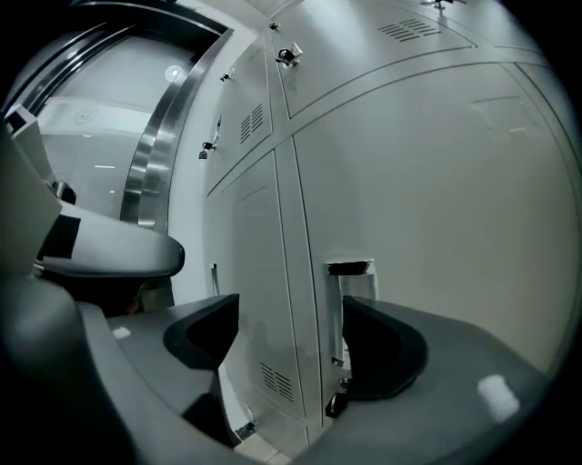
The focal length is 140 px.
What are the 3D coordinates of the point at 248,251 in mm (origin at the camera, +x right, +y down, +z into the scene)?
(-59, 29, 188)

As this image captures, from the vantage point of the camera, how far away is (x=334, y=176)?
0.363 ft

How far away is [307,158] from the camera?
0.128m

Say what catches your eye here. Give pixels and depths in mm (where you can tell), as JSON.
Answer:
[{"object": "key", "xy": [336, 404]}, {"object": "handle", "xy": [354, 272], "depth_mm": 97}]

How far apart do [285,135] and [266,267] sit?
0.164m

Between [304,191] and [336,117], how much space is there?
81 millimetres

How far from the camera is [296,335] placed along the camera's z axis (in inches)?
5.09

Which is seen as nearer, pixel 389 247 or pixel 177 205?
pixel 389 247

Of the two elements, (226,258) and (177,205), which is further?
(177,205)

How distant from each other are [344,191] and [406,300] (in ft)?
0.306

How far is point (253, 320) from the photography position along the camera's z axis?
18.2 cm

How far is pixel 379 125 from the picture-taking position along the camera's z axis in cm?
8.3

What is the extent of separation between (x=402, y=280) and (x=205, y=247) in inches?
15.03

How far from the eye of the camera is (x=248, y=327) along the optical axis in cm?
19.1

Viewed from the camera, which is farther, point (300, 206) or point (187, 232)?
point (187, 232)

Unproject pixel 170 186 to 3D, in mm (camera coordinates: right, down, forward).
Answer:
(-319, -117, 288)

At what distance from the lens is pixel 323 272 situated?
0.115m

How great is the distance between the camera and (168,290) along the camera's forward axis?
9.64 inches
